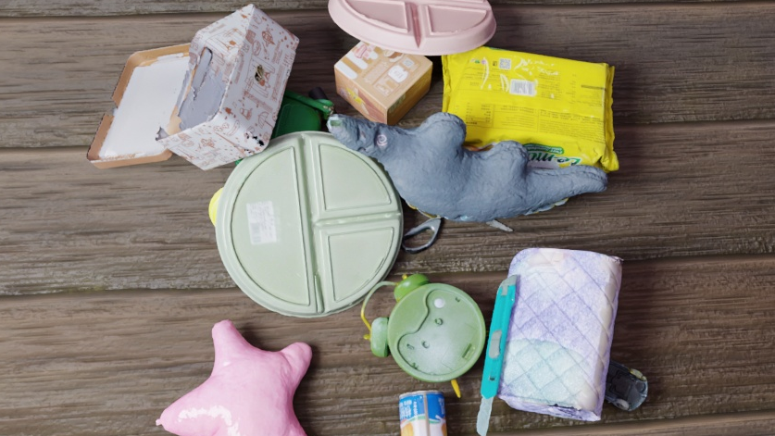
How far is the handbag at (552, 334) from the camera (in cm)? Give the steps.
Edge pixels: (568, 250), (545, 414)
Physical size ≈ 19.9 cm
Size in pixels = √((568 − 545)² + (414 − 250)²) = 166 px
Focal length ≈ 850 px
Depth = focal length × physical size / size in pixels = 850 × 19.9 / 166 = 101.9 cm
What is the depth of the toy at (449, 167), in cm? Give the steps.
Edge pixels: (329, 117), (561, 202)
Physical size ≈ 30.5 cm
Size in pixels = √((561 − 329)² + (202 − 117)²) = 247 px
Depth = focal length × physical size / size in pixels = 850 × 30.5 / 247 = 105.0 cm
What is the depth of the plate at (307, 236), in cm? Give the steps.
Edge pixels: (212, 222), (403, 222)
Physical size ≈ 23.4 cm
Size in pixels = 403 − 212 = 191 px
Depth = focal length × physical size / size in pixels = 850 × 23.4 / 191 = 104.1 cm
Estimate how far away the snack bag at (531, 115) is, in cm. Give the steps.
Edge pixels: (442, 95), (612, 117)
Physical size ≈ 22.7 cm
Size in pixels = √((612 − 442)² + (117 − 95)²) = 171 px
Depth = focal length × physical size / size in pixels = 850 × 22.7 / 171 = 112.8 cm
